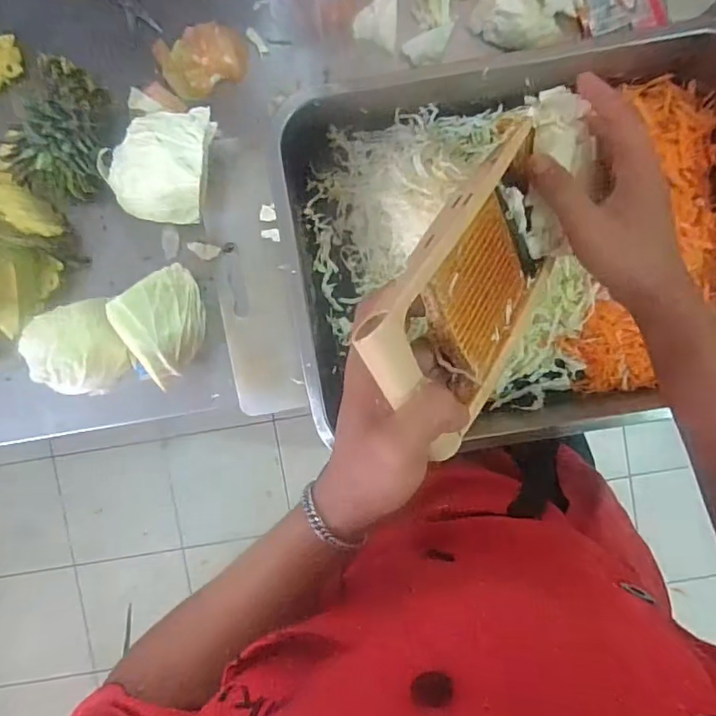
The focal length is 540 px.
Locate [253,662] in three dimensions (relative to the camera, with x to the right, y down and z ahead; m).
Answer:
(-0.059, 0.172, 0.301)

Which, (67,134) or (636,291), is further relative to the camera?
(67,134)

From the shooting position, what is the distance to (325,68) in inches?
21.54

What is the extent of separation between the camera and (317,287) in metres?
0.54

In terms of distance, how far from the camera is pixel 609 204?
1.216ft

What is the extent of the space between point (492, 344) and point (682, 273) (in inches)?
5.35

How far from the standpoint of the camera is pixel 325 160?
534 millimetres

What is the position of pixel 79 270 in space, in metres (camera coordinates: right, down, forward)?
(-0.288, -0.089, 0.547)

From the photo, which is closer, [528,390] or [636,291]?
[636,291]

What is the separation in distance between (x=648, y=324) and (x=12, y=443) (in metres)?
0.79

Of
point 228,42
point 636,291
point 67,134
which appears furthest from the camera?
point 228,42

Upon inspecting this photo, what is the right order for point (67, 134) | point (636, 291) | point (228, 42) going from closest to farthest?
point (636, 291), point (67, 134), point (228, 42)

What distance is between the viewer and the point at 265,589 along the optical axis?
36.9cm

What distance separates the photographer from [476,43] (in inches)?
21.80

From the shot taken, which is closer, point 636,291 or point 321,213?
point 636,291

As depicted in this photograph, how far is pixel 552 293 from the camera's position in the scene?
0.54 metres

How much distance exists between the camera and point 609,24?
0.54 metres

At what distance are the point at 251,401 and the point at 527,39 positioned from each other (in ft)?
1.50

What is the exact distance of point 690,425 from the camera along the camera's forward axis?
37.2 cm

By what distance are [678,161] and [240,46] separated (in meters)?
0.44

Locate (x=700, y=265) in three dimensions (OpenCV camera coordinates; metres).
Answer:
(0.324, -0.087, 0.520)

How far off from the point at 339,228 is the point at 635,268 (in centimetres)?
27.8

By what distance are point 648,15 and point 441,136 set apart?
245mm
